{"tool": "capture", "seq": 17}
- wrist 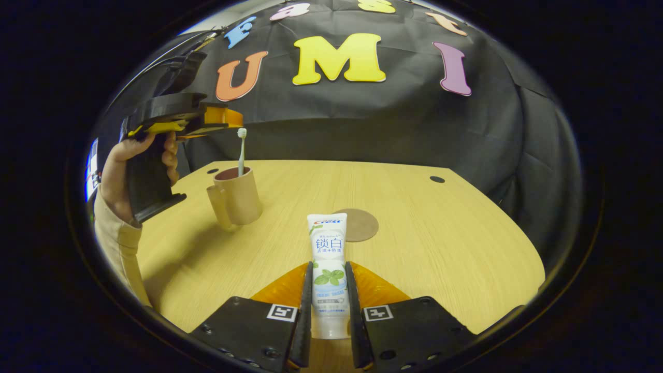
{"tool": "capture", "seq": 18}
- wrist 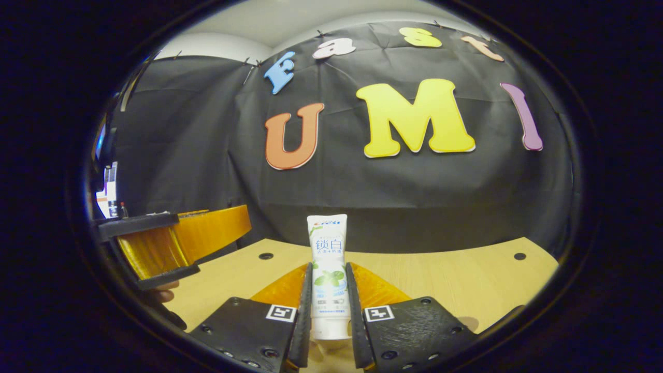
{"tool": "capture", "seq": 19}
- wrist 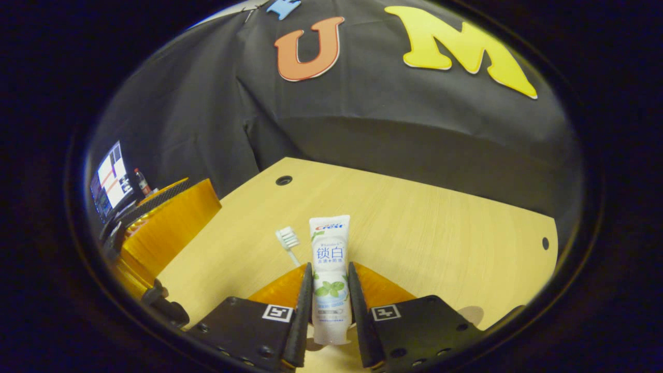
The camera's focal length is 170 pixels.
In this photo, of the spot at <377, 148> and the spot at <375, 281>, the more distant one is the spot at <377, 148>.
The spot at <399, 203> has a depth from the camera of 35.6 cm.
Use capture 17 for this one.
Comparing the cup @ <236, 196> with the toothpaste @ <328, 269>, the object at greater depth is the cup.
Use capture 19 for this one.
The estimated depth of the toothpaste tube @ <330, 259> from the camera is 12.4 cm.
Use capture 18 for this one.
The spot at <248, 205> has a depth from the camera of 71.2 cm.
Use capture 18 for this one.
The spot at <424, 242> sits 42.1 cm from the camera.
